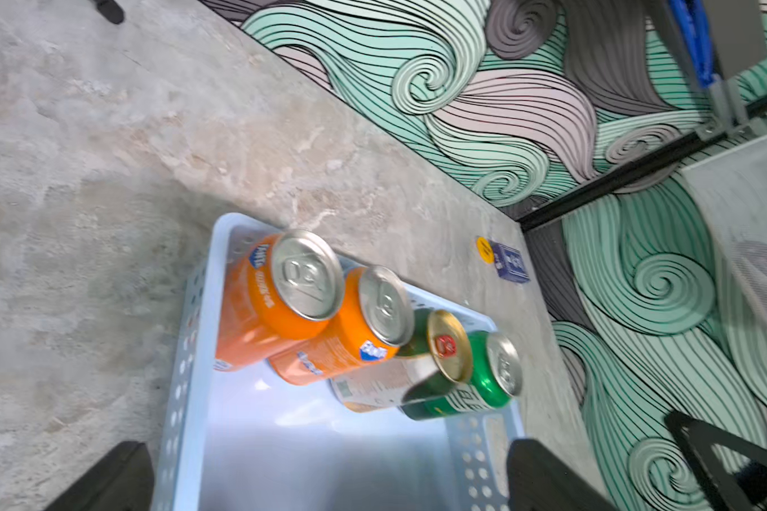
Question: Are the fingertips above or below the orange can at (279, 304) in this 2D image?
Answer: below

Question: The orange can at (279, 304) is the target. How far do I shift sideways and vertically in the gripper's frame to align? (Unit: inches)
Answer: left 1.0 / down 1.3

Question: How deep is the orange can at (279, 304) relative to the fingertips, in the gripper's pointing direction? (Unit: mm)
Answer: 110

